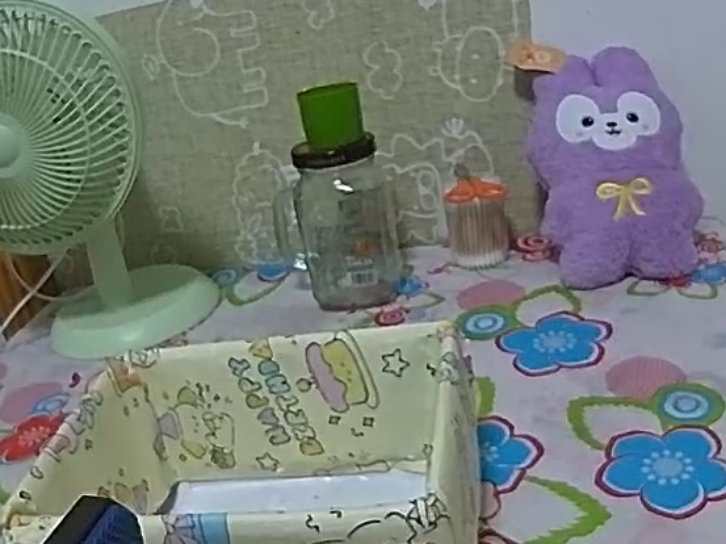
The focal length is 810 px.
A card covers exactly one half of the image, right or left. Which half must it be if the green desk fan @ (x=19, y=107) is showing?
right
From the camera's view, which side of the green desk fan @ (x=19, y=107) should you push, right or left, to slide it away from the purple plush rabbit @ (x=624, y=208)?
right
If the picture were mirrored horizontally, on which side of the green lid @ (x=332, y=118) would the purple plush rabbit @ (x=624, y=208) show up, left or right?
left
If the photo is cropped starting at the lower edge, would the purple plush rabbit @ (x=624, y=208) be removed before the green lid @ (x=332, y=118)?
yes
